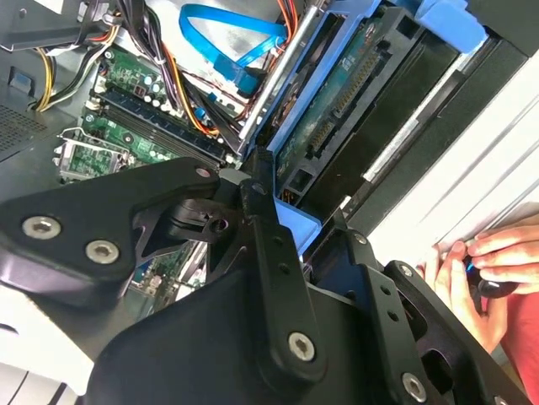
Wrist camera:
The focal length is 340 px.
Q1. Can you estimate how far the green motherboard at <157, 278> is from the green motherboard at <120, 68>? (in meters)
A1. 0.255 m

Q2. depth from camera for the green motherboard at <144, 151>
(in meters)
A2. 0.370 m

